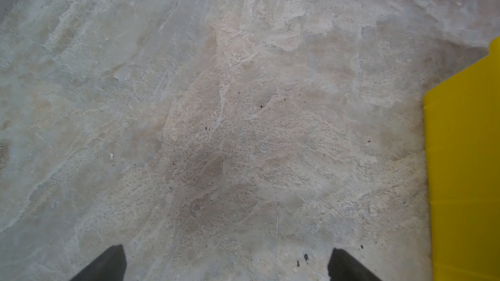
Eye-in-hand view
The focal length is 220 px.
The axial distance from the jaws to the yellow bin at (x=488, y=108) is 8.3 cm.
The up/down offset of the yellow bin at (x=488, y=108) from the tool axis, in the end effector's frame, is 2.6 cm up.
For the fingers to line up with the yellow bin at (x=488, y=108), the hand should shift 18.6 cm right.
